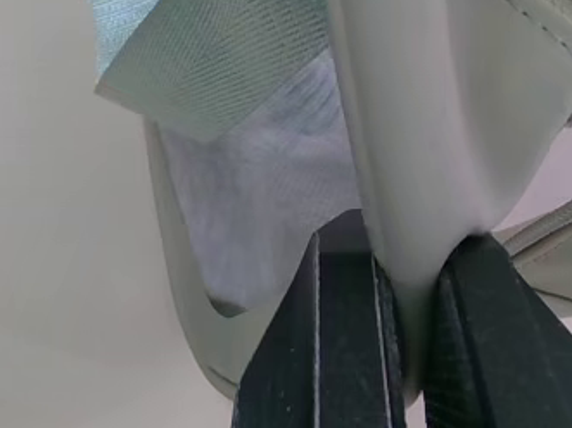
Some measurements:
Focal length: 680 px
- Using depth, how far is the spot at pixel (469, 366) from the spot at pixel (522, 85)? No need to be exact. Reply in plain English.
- distance from the spot at pixel (469, 366) to the spot at pixel (522, 85) is roughly 4 centimetres
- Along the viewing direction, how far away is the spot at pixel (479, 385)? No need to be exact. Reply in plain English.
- The distance between the lens and the spot at pixel (479, 385) is 6 centimetres.
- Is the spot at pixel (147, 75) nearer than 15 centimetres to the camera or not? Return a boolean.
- true
